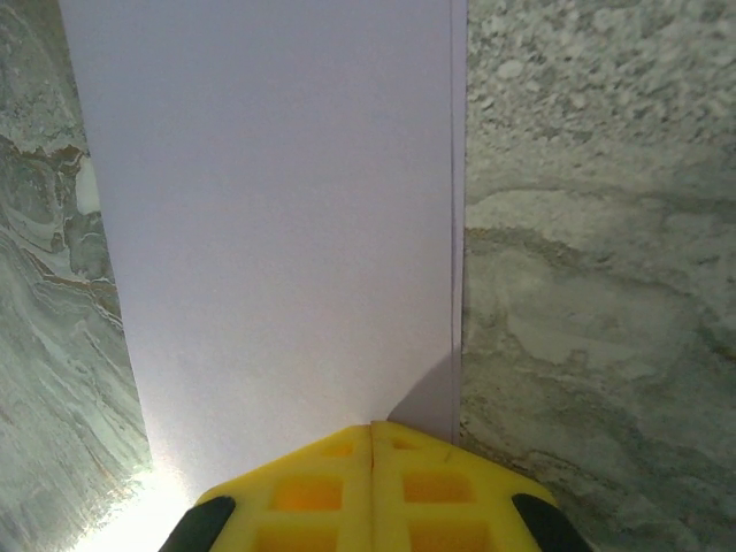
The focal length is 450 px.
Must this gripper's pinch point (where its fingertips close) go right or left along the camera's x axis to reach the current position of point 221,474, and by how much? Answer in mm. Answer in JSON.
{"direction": "left", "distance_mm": 44}

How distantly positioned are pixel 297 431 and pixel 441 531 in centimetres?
5.4

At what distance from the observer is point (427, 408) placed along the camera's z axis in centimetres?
8.5

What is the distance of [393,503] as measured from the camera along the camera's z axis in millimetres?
62

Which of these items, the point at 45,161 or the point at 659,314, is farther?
the point at 45,161

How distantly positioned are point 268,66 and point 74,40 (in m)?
0.071

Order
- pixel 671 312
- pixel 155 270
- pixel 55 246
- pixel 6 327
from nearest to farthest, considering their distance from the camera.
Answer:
1. pixel 671 312
2. pixel 155 270
3. pixel 55 246
4. pixel 6 327

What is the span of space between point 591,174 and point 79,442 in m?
0.207

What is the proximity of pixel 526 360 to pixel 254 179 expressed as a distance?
0.208 ft

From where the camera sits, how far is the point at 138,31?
4.03 inches

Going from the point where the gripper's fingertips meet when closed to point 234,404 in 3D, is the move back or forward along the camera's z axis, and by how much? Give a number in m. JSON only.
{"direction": "forward", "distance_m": 0.023}

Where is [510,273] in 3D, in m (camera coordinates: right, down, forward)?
(0.022, -0.001, 0.071)

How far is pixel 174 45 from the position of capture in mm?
97

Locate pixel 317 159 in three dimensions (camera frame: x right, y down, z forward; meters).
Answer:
(-0.010, -0.022, 0.084)

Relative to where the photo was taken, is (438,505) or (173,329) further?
(173,329)

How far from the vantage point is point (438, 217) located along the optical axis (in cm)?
7.5

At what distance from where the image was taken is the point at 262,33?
8.4cm

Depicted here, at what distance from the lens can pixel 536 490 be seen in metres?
0.065

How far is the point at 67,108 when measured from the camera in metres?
0.127

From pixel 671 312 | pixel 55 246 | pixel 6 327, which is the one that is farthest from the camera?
pixel 6 327

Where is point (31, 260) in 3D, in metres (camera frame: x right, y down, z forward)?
(-0.124, -0.006, 0.164)

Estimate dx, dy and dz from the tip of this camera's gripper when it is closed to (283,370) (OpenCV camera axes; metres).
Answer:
(-0.021, -0.014, 0.010)

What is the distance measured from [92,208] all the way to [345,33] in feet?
0.325

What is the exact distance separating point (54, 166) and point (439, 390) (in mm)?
136

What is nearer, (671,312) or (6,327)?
(671,312)

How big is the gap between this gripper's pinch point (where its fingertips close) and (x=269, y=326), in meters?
0.035

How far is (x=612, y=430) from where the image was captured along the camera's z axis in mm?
68
